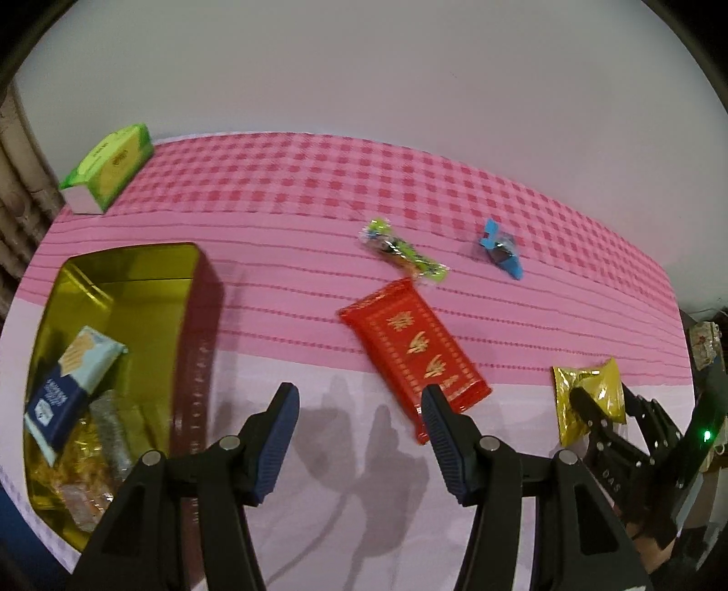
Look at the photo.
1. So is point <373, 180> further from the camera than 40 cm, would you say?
no
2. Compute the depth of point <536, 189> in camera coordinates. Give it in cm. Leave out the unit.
31.3
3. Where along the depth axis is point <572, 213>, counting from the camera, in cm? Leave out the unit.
30.7
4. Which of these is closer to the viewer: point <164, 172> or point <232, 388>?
point <232, 388>
